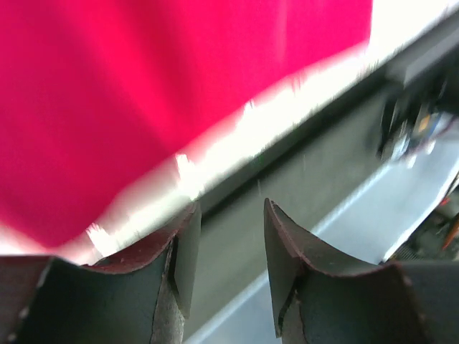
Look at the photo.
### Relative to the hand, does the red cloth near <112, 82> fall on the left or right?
Left

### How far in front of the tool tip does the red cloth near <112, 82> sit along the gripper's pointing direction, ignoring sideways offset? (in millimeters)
12 millimeters

